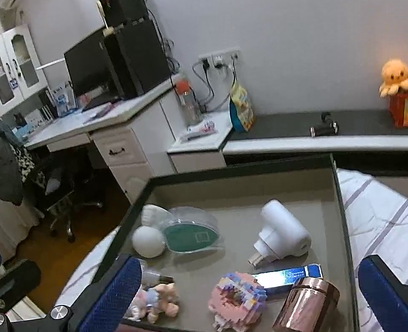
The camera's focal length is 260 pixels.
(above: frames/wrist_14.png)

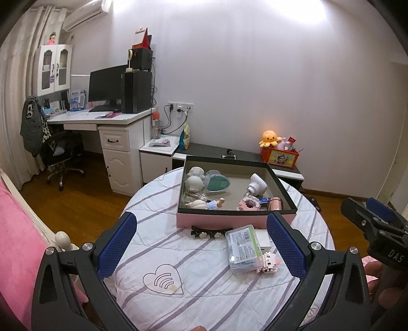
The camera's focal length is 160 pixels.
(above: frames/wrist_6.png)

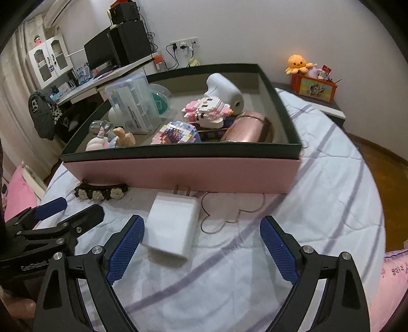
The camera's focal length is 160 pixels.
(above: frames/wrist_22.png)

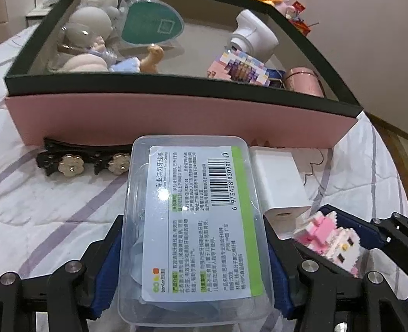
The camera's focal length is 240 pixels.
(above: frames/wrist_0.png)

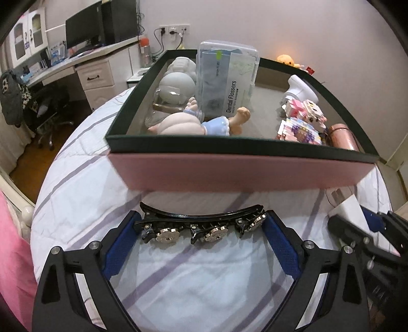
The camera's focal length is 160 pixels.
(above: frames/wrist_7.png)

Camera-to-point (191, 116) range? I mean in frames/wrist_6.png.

approx. 144.3cm

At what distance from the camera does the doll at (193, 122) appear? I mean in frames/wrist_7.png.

approx. 11.7cm

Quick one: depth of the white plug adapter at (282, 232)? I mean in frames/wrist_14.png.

approx. 24.4cm

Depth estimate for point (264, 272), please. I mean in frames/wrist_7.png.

approx. 8.7cm

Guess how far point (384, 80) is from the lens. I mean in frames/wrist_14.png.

approx. 88.2cm

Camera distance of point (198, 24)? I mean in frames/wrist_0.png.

approx. 28.8cm

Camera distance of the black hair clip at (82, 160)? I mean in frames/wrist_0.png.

approx. 13.2cm

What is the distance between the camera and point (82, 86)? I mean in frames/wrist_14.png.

approx. 160.8cm

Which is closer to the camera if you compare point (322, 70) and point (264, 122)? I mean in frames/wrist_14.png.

point (322, 70)

